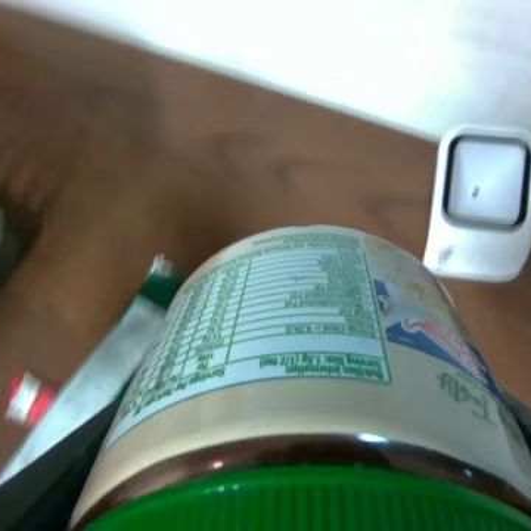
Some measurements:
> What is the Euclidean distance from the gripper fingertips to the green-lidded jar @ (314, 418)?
~44 mm
